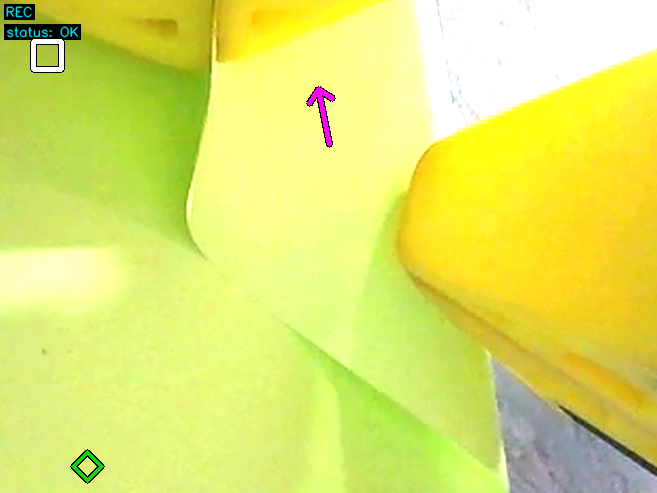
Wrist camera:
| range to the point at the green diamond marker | 8.1 cm |
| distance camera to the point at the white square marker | 8.4 cm |
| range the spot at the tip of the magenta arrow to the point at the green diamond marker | 5.3 cm |
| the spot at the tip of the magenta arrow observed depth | 10.4 cm |
